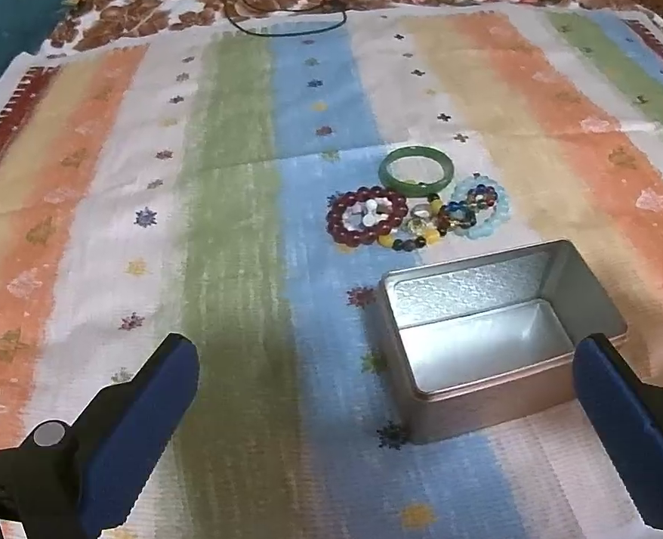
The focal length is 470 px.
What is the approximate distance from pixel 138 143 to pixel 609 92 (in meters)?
0.65

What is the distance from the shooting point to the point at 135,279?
0.38m

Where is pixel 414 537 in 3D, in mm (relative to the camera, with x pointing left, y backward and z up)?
(-43, -235, -157)

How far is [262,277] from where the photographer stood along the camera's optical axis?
377 millimetres

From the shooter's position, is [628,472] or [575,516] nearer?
[628,472]

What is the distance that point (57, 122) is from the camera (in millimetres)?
566

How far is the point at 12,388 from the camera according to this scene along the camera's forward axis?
0.31m

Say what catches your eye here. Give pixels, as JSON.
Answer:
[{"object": "dark red beaded bracelet", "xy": [368, 217]}, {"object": "open rectangular silver metal tin", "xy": [430, 385]}, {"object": "pale blue beaded bracelet", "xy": [479, 208]}, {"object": "green jade-like bangle", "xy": [417, 170]}]

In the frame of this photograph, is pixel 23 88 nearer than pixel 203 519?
No

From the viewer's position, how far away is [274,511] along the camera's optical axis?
25.4 cm

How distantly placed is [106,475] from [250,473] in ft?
0.72

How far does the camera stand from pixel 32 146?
1.748 ft

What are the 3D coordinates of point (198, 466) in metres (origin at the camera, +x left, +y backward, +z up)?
(0.088, -0.275, -0.129)

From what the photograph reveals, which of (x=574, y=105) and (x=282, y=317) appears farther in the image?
(x=574, y=105)

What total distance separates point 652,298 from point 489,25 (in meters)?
0.58

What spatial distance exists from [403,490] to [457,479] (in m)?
0.03

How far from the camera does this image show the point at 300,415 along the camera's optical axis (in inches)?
11.76

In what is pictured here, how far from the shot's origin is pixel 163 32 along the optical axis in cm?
72.2
